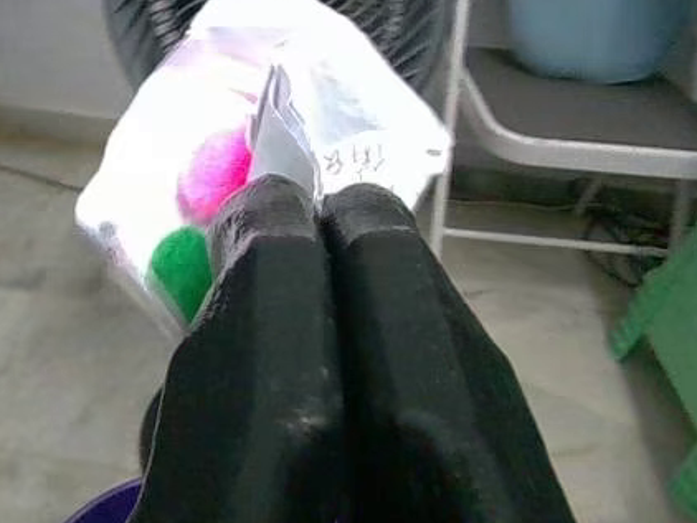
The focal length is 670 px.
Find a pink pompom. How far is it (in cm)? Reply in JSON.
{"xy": [218, 167], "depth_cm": 13.2}
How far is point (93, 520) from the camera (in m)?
0.568
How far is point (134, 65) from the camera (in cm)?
52.9
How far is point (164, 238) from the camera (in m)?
0.127
